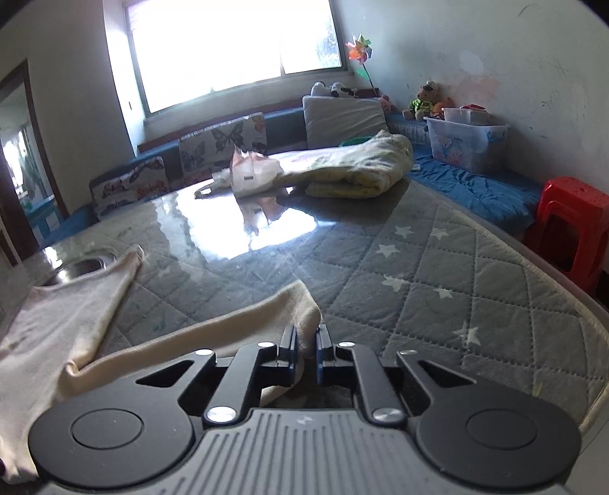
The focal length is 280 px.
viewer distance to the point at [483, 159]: 108 centimeters.
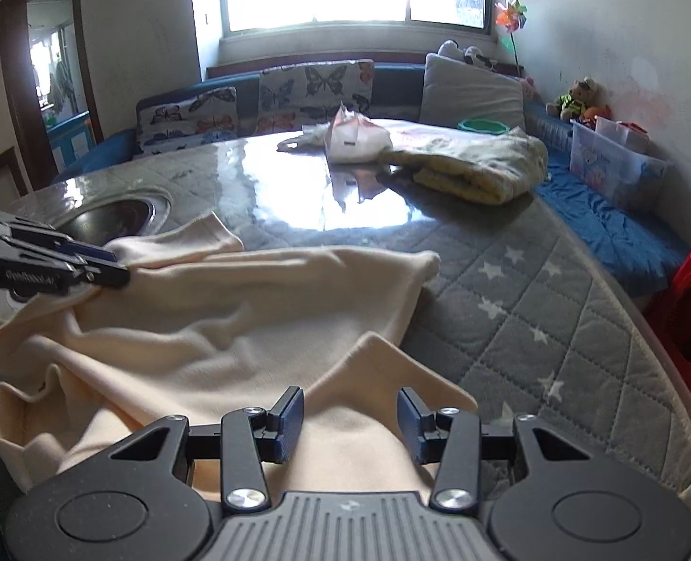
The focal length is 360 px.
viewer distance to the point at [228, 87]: 166 centimeters.
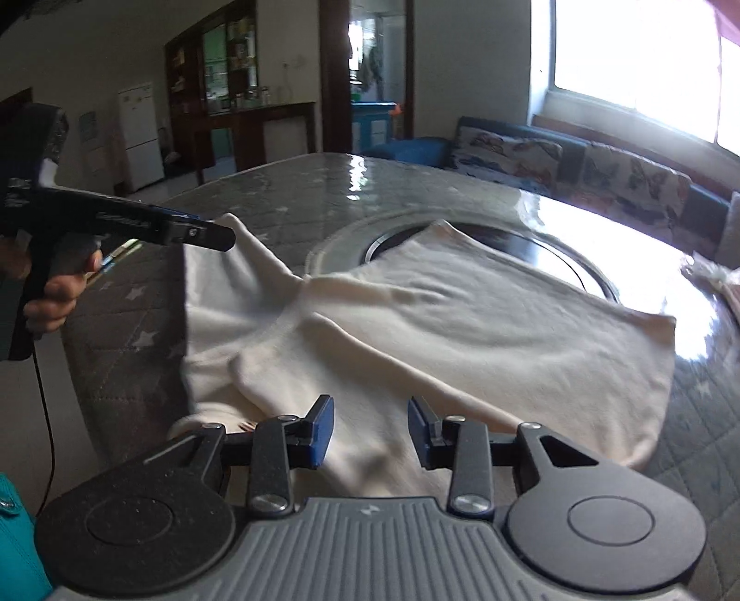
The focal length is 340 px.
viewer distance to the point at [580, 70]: 169 centimeters.
